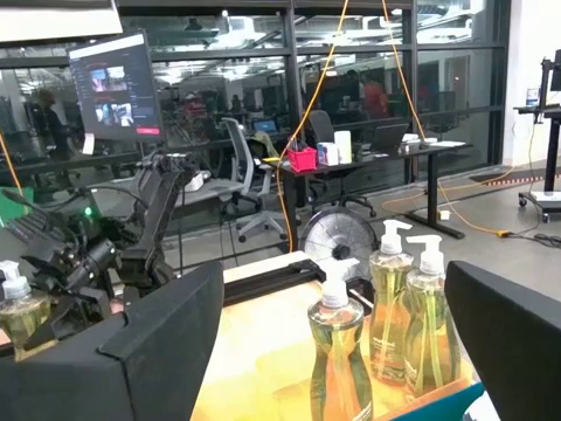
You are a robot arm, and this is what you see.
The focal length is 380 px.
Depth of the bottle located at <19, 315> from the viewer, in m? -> The camera is 0.50 meters from the bottle located at <19, 315>.
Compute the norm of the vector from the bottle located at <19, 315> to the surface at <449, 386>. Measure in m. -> The distance is about 0.55 meters.
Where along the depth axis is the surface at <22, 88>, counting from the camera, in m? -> Approximately 3.43 meters.
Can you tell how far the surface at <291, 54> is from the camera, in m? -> 3.80 meters.
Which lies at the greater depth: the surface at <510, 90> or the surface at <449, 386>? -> The surface at <510, 90> is deeper.
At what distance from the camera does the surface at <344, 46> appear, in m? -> That's 4.17 meters.
